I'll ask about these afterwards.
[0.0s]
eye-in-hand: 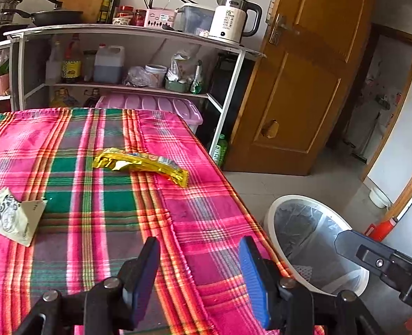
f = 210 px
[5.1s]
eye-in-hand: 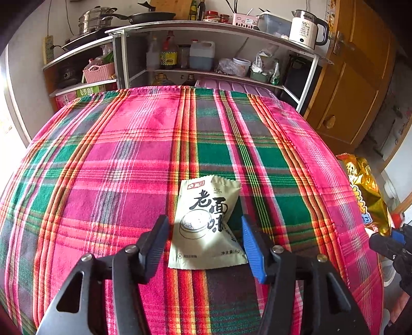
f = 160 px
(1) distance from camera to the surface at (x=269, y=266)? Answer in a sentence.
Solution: The camera is separated from the surface at (x=269, y=266) by 65 millimeters.
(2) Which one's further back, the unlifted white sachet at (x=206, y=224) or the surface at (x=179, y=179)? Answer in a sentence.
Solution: Between the unlifted white sachet at (x=206, y=224) and the surface at (x=179, y=179), the one lying at greater depth is the surface at (x=179, y=179).
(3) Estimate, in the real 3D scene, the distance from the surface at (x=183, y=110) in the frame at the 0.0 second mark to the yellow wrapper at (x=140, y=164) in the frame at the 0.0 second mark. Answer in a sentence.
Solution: The surface at (x=183, y=110) in the frame at the 0.0 second mark and the yellow wrapper at (x=140, y=164) in the frame at the 0.0 second mark are 907 millimeters apart.
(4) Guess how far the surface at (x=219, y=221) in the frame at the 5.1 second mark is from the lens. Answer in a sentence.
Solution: The estimated depth of the surface at (x=219, y=221) in the frame at the 5.1 second mark from the camera is 113 millimeters.
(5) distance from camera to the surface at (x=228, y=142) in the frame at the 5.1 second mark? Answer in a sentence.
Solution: The surface at (x=228, y=142) in the frame at the 5.1 second mark lies at roughly 198 millimeters from the camera.
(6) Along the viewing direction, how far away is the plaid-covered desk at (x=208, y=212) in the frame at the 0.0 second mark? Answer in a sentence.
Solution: The plaid-covered desk at (x=208, y=212) in the frame at the 0.0 second mark appears at a camera distance of 252 millimeters.
